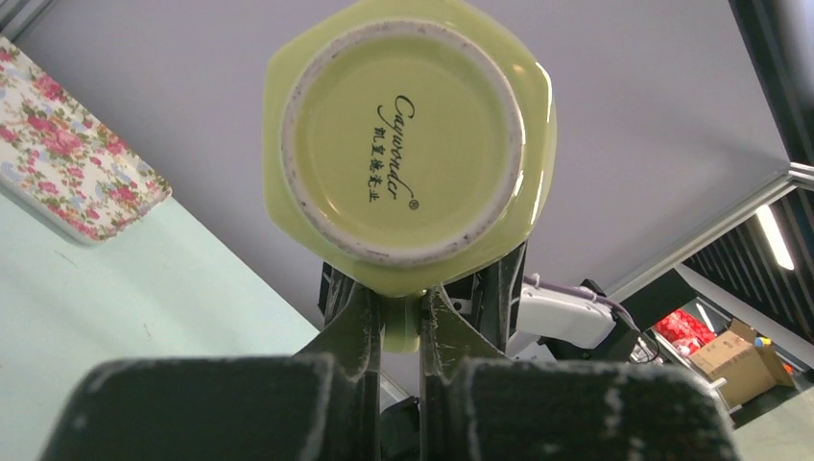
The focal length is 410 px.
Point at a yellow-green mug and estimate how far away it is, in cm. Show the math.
Pixel: (411, 120)
Edges: (263, 148), (554, 148)
Span in the image = 554 − 263 = 291 px
Physical span ≈ 6.5 cm
Distance from the camera = focal length × physical span / span in the image = 410 × 6.5 / 291 = 9.2 cm
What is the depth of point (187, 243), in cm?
62.5
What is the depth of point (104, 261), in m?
0.475
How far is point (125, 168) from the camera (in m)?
0.606
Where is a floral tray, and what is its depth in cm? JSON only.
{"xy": [72, 168], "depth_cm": 51.7}
